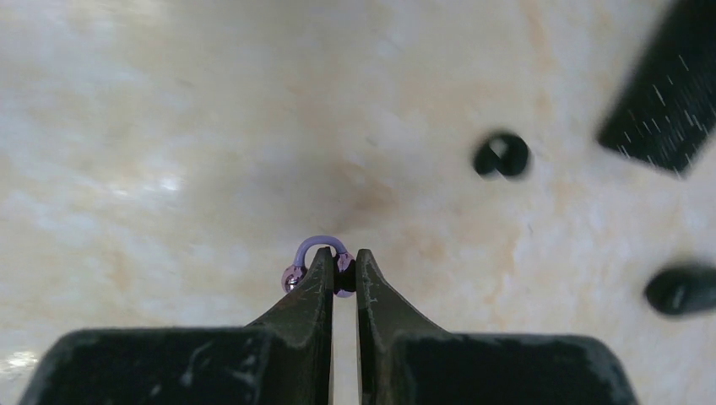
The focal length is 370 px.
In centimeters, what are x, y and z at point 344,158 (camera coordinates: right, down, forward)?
(-0.6, -2.0, 15.5)

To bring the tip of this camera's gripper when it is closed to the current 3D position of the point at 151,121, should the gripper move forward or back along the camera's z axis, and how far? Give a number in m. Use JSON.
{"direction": "back", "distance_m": 0.021}

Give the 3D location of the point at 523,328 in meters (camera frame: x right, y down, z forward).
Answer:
(0.113, 0.085, 0.248)

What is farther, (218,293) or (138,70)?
(218,293)

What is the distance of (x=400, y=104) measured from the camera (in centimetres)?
15.2

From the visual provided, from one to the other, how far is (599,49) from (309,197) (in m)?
0.151

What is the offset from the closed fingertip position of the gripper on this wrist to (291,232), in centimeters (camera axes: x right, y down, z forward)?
(-2.6, -0.8, 1.5)

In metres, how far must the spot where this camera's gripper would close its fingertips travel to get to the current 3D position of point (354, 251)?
0.029

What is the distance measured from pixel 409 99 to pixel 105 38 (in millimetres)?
108

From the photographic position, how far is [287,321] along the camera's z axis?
7.6 centimetres

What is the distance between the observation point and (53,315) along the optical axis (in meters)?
0.149

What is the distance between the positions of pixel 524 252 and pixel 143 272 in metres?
0.199

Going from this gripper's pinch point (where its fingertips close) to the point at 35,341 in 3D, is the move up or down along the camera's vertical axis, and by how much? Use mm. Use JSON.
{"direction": "down", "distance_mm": 37}

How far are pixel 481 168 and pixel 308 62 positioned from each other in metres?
0.092

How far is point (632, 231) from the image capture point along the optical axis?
23.6cm

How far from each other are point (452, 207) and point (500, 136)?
0.041m

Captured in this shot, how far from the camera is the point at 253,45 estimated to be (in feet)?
0.416

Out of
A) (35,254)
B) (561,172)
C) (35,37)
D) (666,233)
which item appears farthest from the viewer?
(666,233)

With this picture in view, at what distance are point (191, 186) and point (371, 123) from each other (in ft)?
0.249

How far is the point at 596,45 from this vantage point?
0.166 meters

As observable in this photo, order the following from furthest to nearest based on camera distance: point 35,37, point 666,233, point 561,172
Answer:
point 666,233 → point 561,172 → point 35,37

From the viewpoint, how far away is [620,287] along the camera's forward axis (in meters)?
0.260

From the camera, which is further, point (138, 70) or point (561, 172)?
point (561, 172)

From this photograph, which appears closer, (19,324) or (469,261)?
(19,324)

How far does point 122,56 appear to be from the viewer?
0.117 metres

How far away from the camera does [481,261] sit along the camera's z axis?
0.207 meters

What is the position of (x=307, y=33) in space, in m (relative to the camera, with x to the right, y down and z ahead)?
(-0.018, -0.061, 0.130)
